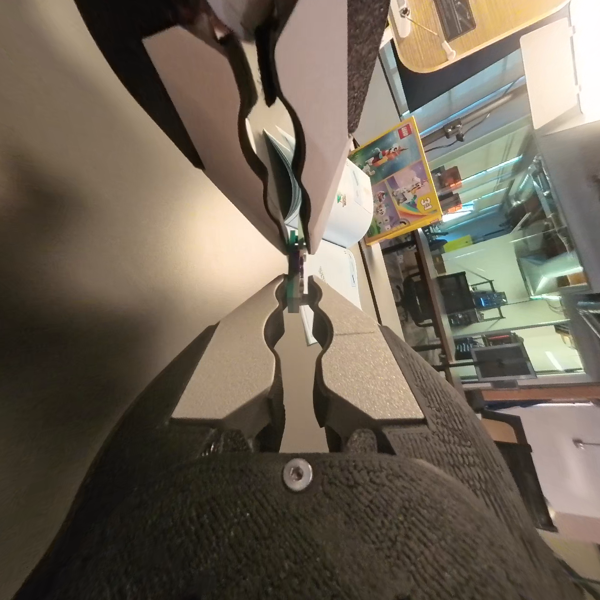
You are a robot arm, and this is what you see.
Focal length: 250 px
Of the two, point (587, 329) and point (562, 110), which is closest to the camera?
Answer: point (562, 110)
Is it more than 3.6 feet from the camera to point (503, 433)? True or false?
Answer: true
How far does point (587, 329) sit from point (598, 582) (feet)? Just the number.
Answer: 12.7
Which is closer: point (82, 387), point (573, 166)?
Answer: point (82, 387)
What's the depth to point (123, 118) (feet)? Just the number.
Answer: 0.5
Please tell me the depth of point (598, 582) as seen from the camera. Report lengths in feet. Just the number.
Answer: 12.7
